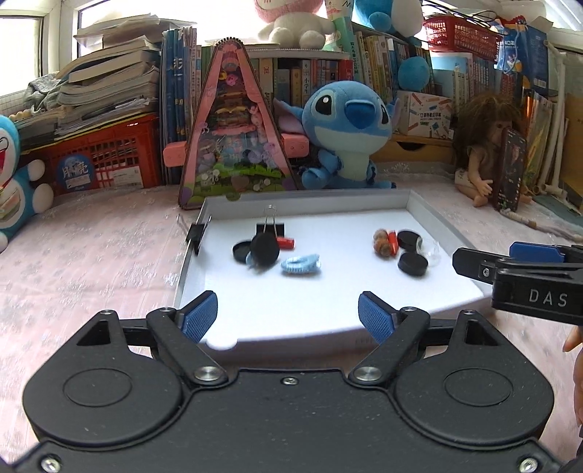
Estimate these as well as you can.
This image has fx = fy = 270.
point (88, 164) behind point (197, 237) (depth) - 14.1 cm.
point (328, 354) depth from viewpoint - 18.4 cm.
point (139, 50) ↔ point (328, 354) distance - 48.8 cm.
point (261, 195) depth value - 35.8 cm.
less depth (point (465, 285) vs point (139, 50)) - Point (465, 285).
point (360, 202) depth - 37.7 cm.
